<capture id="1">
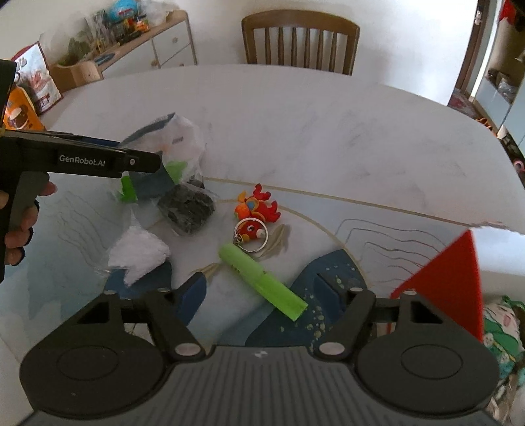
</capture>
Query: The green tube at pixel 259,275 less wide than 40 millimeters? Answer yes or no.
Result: yes
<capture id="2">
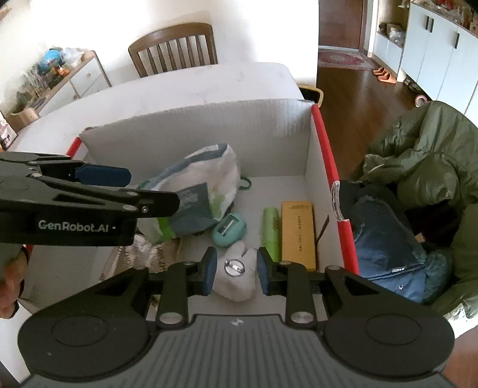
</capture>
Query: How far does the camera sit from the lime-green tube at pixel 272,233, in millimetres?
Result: 218 millimeters
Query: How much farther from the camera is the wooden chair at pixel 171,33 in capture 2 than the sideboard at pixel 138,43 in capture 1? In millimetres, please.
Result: 227 millimeters
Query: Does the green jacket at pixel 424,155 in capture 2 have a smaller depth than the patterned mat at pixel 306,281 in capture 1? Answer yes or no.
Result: no
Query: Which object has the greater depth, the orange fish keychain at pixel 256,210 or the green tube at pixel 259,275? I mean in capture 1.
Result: the orange fish keychain
